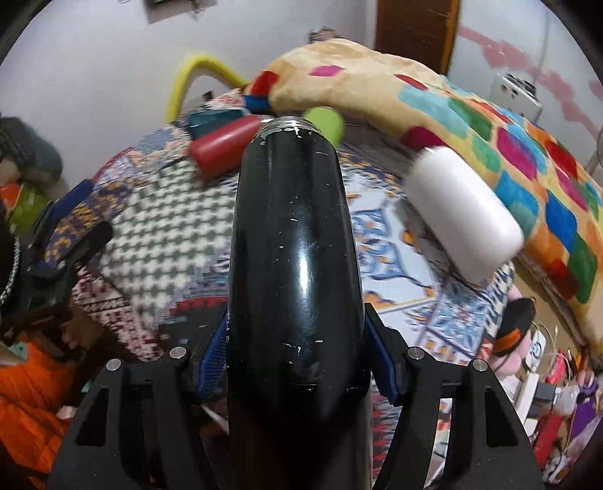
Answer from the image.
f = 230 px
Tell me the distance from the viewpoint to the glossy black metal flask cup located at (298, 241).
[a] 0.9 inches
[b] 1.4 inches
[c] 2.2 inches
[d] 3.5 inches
d
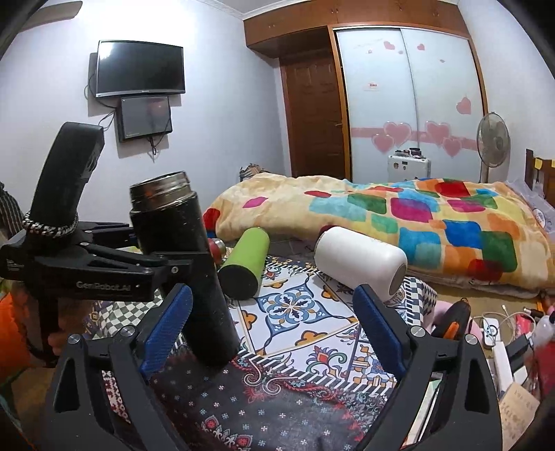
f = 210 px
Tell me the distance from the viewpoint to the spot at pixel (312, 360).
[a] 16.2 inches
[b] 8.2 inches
b
